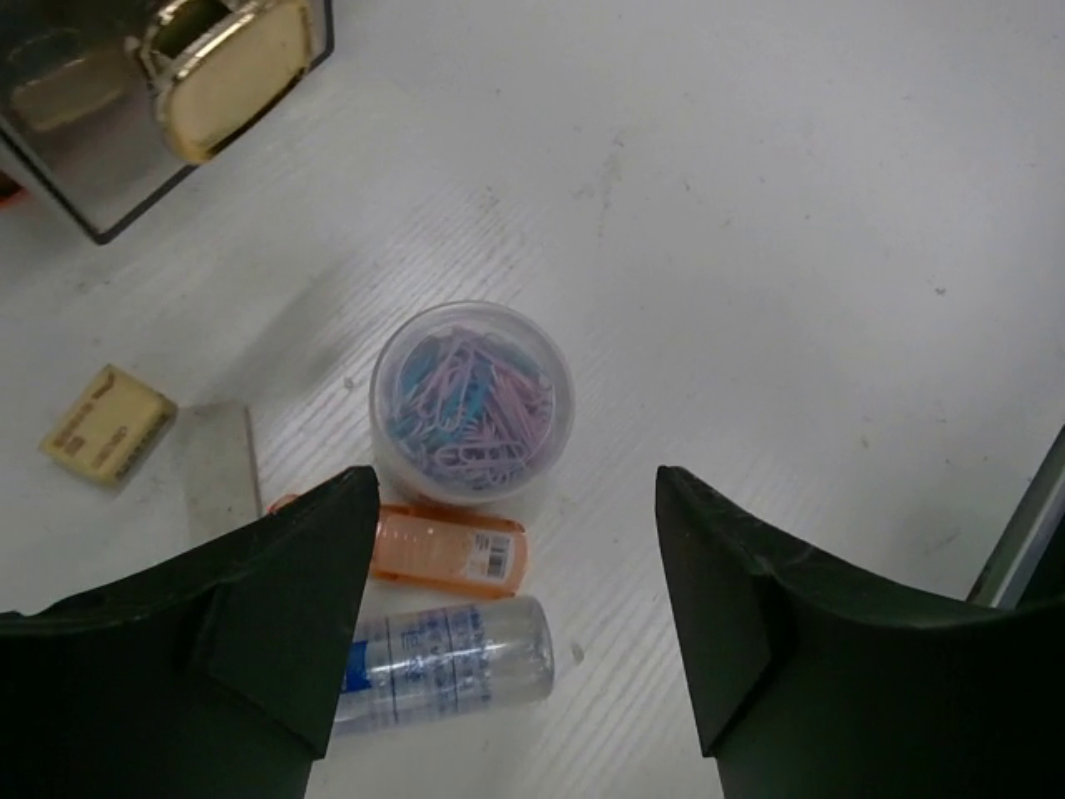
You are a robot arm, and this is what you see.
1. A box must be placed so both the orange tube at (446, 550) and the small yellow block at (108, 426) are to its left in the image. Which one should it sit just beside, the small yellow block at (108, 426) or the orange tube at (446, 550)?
The orange tube.
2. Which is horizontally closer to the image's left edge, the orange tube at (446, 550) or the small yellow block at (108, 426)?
The small yellow block.
